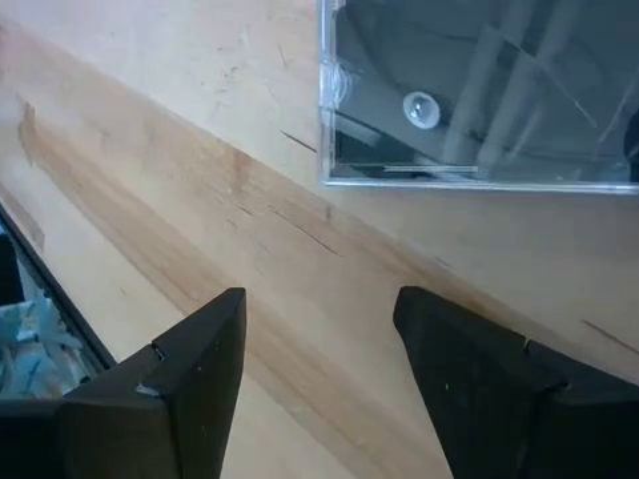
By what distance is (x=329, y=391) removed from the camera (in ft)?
0.415

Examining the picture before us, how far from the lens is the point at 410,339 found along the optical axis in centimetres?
10.1

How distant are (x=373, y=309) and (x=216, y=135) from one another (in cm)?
7.4

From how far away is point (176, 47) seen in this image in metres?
0.142

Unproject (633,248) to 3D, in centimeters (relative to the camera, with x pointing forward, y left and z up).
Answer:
(7.7, -5.4, -0.1)

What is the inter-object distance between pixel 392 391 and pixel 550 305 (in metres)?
0.046

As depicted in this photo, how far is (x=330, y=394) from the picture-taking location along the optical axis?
0.126 m

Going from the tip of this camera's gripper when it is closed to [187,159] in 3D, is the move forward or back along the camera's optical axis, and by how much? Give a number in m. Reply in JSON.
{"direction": "forward", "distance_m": 0.039}

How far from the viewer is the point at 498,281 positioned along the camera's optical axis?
0.092 metres

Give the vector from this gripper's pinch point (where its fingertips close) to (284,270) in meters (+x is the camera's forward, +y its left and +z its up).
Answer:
(0.019, 0.015, 0.009)

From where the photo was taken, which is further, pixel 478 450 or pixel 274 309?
pixel 274 309

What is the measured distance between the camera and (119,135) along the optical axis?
175 millimetres

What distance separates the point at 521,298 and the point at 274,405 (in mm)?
87

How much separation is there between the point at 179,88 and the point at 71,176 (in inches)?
4.06

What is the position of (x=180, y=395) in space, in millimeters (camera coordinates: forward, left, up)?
(59, 19, -22)

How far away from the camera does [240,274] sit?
0.464 feet

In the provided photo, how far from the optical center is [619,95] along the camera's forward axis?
0.240 feet

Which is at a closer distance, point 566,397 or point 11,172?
point 566,397

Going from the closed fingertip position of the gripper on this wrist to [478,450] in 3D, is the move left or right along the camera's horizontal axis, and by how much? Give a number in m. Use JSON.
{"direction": "right", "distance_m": 0.023}

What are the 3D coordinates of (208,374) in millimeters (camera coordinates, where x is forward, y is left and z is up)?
(71, 19, -23)

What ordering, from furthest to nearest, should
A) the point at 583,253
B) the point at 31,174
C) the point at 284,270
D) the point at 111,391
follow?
the point at 31,174, the point at 284,270, the point at 583,253, the point at 111,391

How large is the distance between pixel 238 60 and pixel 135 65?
2.32 inches

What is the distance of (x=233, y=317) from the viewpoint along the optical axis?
0.088 metres

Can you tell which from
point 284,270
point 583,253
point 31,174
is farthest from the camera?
point 31,174

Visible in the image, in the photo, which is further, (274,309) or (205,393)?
(274,309)

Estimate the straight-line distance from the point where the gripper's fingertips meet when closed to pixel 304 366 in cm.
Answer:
3.0

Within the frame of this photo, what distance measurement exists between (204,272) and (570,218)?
11.4 cm
